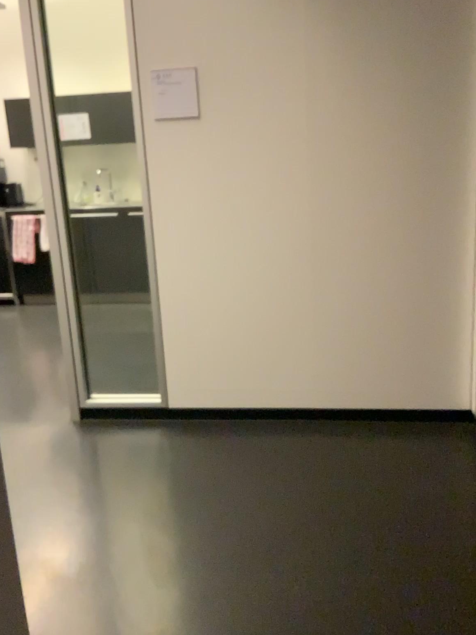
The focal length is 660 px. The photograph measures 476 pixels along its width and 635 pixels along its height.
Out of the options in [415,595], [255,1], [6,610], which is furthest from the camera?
[255,1]

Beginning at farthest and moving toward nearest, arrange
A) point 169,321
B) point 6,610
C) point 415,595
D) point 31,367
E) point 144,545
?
point 31,367
point 169,321
point 144,545
point 415,595
point 6,610

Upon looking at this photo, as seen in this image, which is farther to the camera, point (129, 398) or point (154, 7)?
point (129, 398)

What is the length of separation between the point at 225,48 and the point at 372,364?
1610 millimetres

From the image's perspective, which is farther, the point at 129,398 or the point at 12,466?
the point at 129,398

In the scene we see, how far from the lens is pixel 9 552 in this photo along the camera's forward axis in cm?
179

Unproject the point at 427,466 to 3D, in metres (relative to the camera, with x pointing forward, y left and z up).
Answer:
(2.82, -0.81, -0.63)

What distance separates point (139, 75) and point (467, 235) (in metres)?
1.65

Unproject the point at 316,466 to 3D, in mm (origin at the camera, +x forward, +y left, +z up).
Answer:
(2876, -343, -644)

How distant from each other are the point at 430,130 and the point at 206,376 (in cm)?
157

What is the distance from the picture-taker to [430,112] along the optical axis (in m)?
2.85

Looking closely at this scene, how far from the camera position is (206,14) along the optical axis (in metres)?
2.88

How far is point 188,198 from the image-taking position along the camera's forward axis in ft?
10.2

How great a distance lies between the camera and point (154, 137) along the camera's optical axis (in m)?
3.05

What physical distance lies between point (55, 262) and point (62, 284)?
0.11m

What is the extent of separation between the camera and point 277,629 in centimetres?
190

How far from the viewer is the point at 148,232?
314 cm

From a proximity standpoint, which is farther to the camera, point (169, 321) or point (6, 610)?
point (169, 321)

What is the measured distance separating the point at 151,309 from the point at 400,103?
1.50 metres

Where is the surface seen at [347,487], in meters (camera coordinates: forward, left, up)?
(2.67, -0.44, -0.68)

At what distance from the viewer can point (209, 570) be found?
2171mm

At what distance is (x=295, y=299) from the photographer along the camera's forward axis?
3.16 meters

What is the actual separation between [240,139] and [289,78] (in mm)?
343
